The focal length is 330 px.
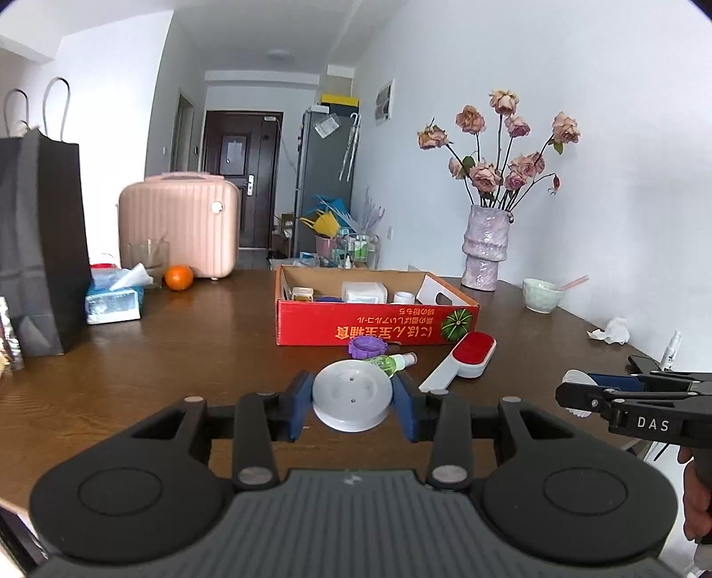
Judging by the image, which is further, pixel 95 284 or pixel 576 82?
pixel 576 82

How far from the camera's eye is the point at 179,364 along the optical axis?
385 millimetres

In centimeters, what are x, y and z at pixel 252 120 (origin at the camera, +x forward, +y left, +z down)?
(425.8, 149.1, -262.3)

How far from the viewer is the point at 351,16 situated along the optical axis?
6.991ft

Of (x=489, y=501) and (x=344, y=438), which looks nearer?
(x=489, y=501)

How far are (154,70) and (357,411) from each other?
3.25 m

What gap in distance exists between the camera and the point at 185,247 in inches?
27.05

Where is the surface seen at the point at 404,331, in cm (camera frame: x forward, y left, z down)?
(50.5, -7.8, 5.1)

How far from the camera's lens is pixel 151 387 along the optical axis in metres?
0.33

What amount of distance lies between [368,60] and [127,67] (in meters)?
2.37

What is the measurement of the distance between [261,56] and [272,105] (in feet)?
3.33

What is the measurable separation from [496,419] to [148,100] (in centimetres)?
319.2

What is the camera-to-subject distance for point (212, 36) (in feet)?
8.20

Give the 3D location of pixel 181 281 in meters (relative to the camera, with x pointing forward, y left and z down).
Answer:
(0.634, 0.362, -0.033)

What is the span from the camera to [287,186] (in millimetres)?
4688

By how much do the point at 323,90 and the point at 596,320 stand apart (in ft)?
13.35

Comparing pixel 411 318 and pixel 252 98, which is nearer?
pixel 411 318

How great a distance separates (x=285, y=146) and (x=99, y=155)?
9.471ft

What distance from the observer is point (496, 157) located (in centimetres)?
110.4

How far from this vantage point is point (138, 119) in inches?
82.83

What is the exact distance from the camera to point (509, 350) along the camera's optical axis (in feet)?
1.73

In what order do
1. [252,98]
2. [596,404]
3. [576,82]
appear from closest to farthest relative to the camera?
1. [596,404]
2. [576,82]
3. [252,98]

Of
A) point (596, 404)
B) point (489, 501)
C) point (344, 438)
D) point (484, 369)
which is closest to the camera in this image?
point (489, 501)
